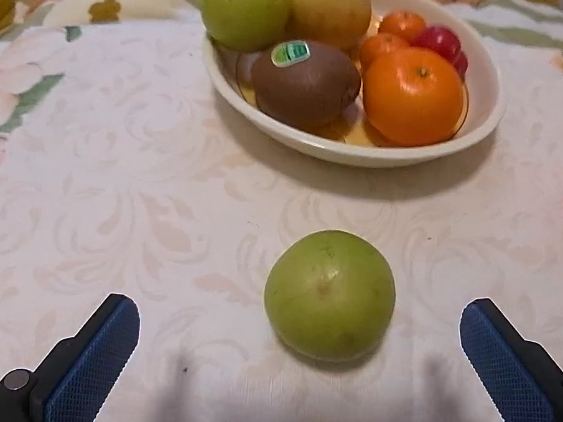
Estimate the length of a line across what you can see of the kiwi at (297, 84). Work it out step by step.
Real span ≈ 5.9 cm
Edges: (252, 84), (360, 84)
Apparent span = 360 - 252 = 108 px
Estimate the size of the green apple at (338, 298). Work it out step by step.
Real span ≈ 4.8 cm
Edges: (272, 268), (389, 322)
Apparent span = √((389 - 272)² + (322 - 268)²) = 129 px
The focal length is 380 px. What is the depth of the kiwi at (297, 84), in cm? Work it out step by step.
Distance = focal length × real span / apparent span = 380 × 5.9 / 108 = 20.8 cm
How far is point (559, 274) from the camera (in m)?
0.183
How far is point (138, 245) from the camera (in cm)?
18.0
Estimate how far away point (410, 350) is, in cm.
15.9
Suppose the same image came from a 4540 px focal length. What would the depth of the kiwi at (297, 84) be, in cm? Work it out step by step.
Distance = focal length × real span / apparent span = 4540 × 5.9 / 108 = 248.0 cm
